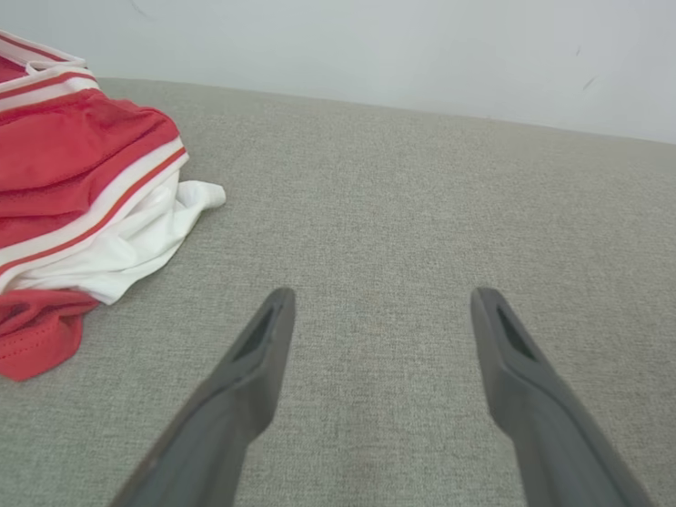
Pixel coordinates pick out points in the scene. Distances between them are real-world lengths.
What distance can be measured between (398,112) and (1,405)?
0.357m

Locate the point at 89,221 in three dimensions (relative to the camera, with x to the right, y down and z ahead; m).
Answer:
(-0.129, -0.017, 0.240)

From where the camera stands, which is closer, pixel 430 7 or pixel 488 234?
pixel 488 234

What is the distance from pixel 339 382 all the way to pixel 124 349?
101 millimetres

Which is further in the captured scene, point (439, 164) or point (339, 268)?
point (439, 164)

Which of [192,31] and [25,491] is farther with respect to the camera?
[192,31]

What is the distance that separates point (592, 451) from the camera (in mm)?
61

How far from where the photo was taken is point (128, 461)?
181mm

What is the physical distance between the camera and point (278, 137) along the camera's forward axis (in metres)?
0.351

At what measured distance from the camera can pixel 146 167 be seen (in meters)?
0.254

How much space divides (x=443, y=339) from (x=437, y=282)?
0.121 ft

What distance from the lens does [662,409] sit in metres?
0.205

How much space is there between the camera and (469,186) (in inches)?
12.47

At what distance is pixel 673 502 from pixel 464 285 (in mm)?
138

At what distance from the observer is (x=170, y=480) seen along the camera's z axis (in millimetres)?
63

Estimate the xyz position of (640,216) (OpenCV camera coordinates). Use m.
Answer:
(0.224, -0.028, 0.309)

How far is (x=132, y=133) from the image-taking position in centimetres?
24.9

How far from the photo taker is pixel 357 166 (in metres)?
0.326

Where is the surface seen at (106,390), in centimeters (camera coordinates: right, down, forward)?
(-10.0, 5.9, 19.9)

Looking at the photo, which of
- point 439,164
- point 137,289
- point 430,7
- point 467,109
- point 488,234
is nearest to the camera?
point 137,289

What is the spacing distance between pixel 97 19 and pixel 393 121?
399 millimetres

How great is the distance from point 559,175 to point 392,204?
154 millimetres

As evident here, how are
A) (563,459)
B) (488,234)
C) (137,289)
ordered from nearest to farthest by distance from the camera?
(563,459)
(137,289)
(488,234)
